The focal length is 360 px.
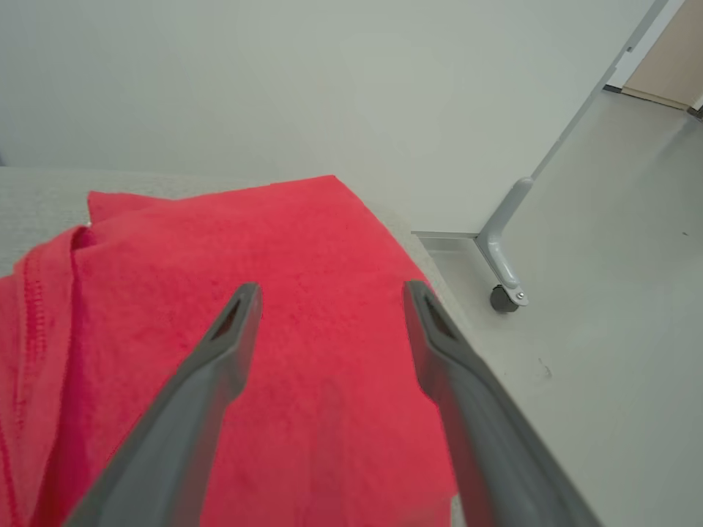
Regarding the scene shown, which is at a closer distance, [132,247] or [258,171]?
[132,247]

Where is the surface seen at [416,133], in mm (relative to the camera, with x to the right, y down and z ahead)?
(114, -229, 645)

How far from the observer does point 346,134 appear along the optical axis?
0.605m

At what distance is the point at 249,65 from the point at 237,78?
2.5 cm

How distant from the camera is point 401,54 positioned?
53.3 cm

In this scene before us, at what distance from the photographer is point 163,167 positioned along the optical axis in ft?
1.798

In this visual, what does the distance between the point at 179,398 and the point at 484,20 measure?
640 mm

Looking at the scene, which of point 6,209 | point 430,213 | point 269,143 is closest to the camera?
point 6,209

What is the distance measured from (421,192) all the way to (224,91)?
42.8 cm

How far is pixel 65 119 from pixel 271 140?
0.953 feet

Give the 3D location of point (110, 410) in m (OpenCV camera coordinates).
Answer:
(-0.089, 0.055, 0.125)

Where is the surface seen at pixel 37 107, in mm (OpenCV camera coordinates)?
(-419, -209, 434)

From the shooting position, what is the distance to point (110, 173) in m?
0.275

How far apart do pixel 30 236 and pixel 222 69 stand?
1.200ft

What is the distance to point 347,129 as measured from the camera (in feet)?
1.968

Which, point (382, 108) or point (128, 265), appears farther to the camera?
point (382, 108)

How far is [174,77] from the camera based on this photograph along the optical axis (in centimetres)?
46.0

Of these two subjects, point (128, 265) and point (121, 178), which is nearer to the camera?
point (128, 265)

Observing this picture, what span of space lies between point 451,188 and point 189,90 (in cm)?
52.9

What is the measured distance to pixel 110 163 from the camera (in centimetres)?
51.8

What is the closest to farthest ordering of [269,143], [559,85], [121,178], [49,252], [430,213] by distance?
[49,252], [121,178], [269,143], [559,85], [430,213]

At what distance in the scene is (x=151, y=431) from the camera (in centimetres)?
6.1

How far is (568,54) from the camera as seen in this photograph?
24.22 inches
